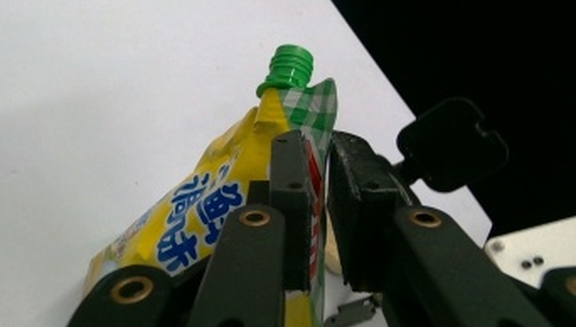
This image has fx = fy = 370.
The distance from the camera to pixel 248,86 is 15.3 inches.
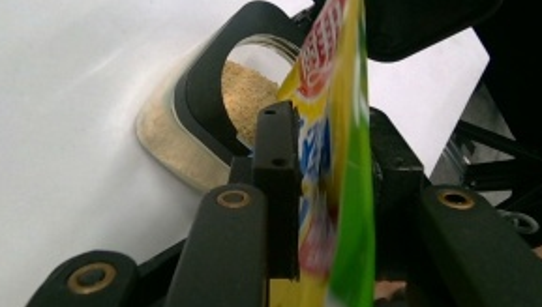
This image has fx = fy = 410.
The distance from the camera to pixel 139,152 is 9.1 inches.
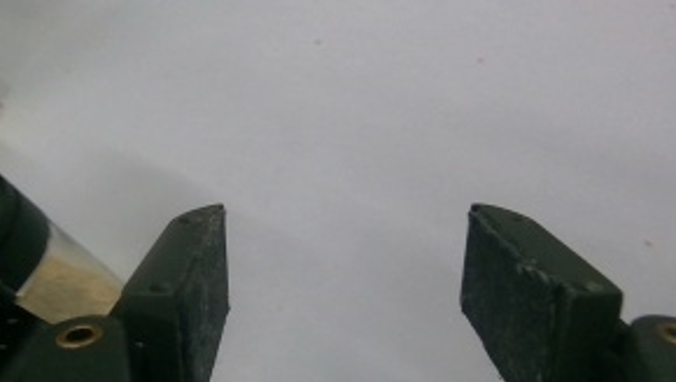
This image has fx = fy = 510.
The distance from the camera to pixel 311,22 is 11.3 inches.
